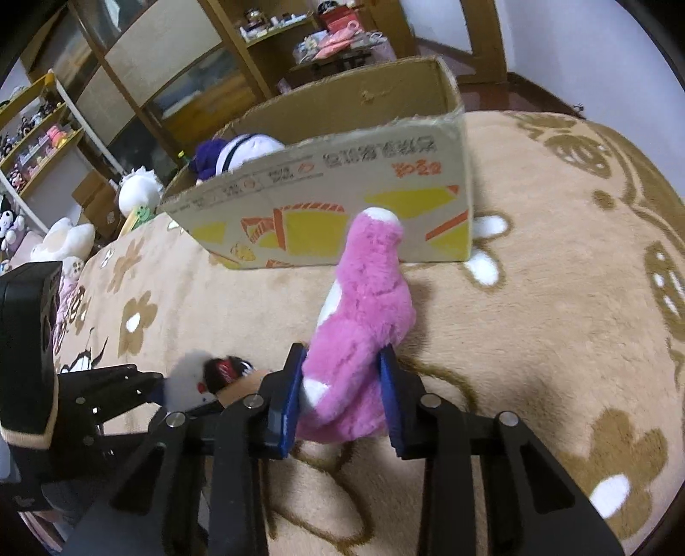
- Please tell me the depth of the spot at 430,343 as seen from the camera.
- Approximately 152 millimeters
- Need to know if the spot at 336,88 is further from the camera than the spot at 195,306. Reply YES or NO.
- NO
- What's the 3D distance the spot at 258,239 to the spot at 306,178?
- Approximately 86 millimeters
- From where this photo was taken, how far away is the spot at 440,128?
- Approximately 92 millimeters
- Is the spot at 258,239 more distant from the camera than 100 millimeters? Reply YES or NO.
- YES
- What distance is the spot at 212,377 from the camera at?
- Approximately 146 millimeters
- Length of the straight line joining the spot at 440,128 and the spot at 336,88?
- Approximately 167 millimeters
